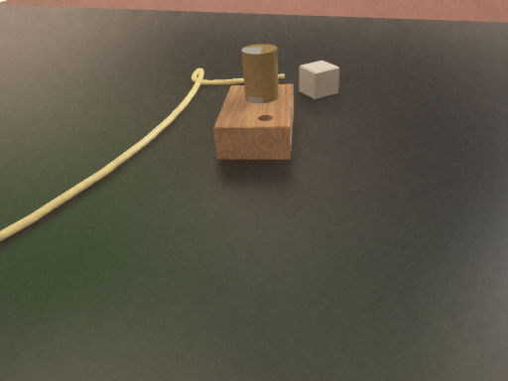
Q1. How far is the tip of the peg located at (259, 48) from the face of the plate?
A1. 30 millimeters

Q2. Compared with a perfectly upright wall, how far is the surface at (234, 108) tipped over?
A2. 90 deg

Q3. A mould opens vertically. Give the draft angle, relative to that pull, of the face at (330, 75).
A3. 1 deg

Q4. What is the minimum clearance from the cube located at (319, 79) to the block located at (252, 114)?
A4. 25 millimeters

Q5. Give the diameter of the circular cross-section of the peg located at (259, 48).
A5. 21 millimeters

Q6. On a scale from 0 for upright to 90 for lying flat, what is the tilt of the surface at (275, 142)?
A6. 0 deg

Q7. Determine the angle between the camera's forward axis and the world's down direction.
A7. 58 deg

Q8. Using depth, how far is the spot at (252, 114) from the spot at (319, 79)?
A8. 85 millimeters

